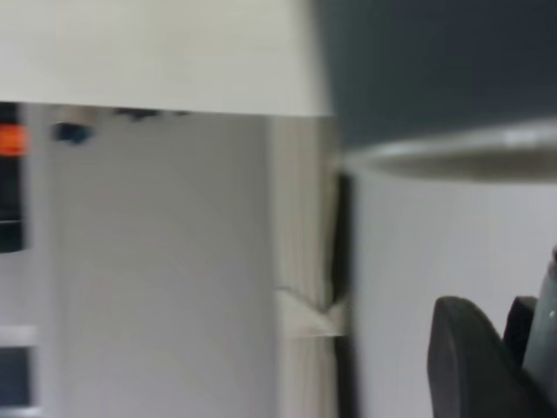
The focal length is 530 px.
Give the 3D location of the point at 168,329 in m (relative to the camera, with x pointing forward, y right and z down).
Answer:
(1.511, -0.327, 0.323)

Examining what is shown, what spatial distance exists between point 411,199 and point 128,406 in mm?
1068

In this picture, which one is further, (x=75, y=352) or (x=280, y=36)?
(x=75, y=352)

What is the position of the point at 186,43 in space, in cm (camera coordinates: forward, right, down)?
(36.2, -6.6, -11.6)

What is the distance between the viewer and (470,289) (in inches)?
28.00

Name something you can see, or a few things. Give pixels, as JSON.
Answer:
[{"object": "cup", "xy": [434, 70]}]

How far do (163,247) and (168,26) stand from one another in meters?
1.218

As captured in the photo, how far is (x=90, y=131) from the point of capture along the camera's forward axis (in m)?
1.451

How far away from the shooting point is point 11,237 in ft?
9.975

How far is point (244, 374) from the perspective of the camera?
1.542m

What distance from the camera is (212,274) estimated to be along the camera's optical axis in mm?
1515

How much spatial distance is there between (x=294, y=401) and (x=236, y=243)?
45.7cm

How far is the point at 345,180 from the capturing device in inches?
48.14

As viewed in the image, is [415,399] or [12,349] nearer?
[415,399]

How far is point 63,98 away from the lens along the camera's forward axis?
0.554m

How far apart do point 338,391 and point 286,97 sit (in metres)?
0.936

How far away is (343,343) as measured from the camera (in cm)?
127.4

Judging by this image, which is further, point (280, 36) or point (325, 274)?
point (325, 274)
